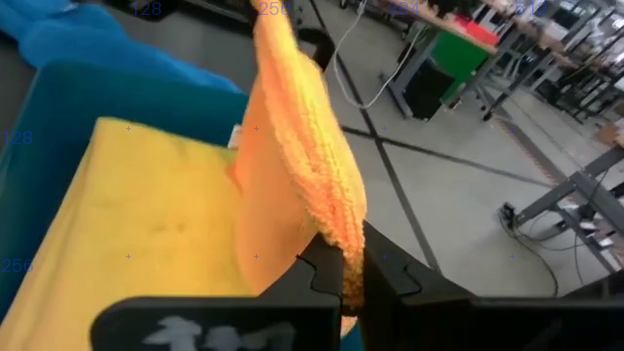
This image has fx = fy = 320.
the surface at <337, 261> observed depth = 2.9 inches.
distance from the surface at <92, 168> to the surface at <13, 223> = 2.2 inches.
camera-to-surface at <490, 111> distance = 134.8 inches.
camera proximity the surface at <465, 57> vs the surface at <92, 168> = The surface at <92, 168>.
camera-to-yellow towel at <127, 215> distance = 7.1 inches.
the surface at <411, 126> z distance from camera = 96.0 inches.
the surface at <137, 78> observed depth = 9.4 inches.
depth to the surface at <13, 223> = 7.3 inches.
